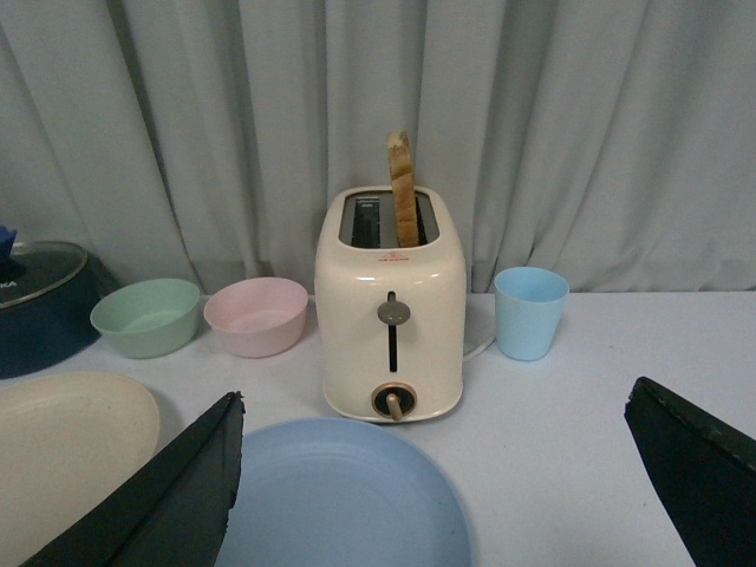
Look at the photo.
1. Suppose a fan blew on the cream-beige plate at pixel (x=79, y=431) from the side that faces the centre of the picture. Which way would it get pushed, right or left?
Left.
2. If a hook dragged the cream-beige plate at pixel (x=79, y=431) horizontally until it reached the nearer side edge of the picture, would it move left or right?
Left.
